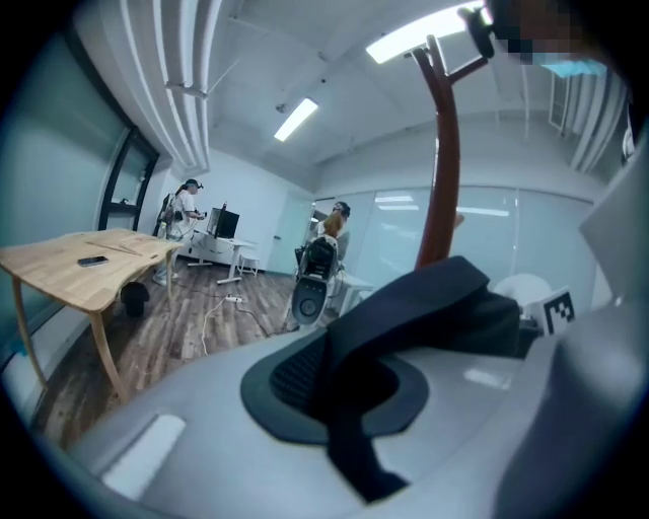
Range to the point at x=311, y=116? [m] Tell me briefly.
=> The point at x=311, y=116 lies at roughly 2.394 meters from the camera.
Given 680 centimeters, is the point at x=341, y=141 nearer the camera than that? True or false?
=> true
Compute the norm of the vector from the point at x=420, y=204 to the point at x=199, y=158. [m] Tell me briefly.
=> As the crow flies, the point at x=420, y=204 to the point at x=199, y=158 is 3.941 meters.
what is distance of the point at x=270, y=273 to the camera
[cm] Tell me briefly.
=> The point at x=270, y=273 has a depth from the camera of 409.8 centimeters.
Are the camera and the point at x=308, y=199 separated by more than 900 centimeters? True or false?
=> false
